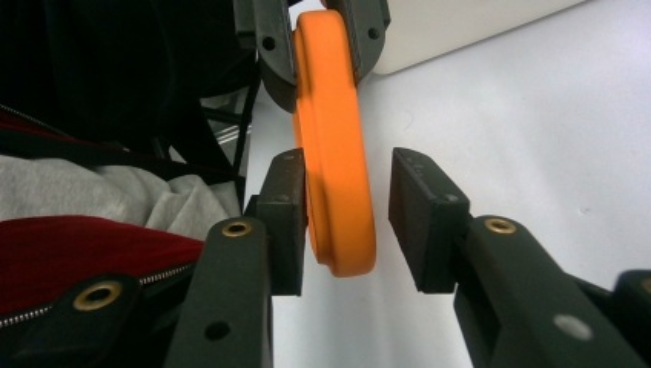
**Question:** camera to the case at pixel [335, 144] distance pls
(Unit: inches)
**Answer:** 5.0 inches.

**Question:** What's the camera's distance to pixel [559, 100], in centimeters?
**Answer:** 24.0 centimeters.

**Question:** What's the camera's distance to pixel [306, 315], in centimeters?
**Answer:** 23.2 centimeters.

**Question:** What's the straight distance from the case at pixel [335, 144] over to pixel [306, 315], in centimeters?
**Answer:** 15.0 centimeters.

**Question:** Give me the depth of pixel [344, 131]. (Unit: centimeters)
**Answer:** 13.0 centimeters.

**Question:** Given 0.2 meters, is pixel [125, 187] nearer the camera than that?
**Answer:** No.

